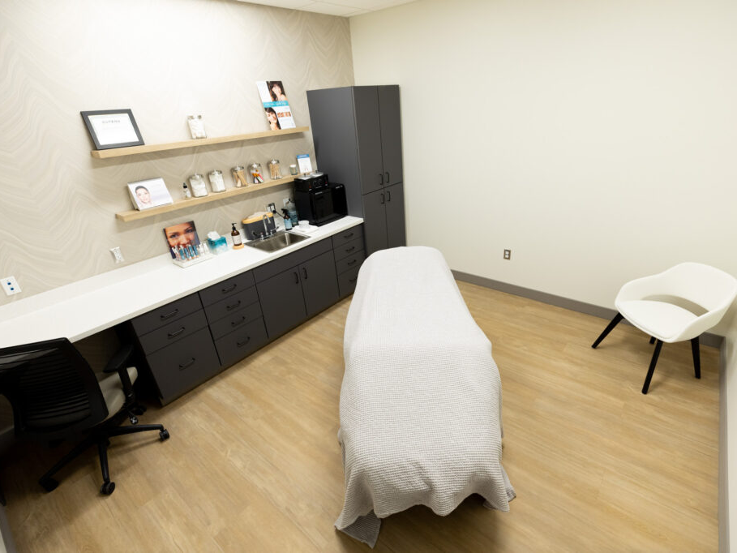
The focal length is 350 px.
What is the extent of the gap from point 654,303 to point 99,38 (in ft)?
14.0

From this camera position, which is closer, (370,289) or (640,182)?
(370,289)

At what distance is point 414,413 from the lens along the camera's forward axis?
143cm

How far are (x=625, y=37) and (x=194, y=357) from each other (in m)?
3.84

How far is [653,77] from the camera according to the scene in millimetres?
2304

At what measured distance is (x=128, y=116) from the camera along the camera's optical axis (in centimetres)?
261

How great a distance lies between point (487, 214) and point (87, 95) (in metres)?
3.34

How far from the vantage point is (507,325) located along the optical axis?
3.13m

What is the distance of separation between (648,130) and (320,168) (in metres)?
2.93

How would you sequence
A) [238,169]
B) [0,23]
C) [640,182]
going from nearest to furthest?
[0,23] → [640,182] → [238,169]

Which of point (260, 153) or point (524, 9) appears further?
point (260, 153)

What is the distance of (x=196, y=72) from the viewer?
291cm

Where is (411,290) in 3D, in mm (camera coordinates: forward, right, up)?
(2082, 263, -86)

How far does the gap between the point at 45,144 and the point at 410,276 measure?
2.49 meters

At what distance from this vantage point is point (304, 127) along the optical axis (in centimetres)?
347

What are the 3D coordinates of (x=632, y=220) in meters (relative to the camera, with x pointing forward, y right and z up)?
(2.68, 2.11, 0.45)

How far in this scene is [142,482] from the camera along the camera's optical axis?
83.0 inches

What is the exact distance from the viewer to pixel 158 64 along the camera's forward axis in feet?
8.88

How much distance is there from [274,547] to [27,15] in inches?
130

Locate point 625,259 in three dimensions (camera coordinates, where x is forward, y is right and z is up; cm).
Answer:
(281, 216, 14)

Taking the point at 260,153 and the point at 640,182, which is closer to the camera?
the point at 640,182

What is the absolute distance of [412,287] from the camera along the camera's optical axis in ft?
6.93

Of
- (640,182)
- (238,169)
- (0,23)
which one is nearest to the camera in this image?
(0,23)
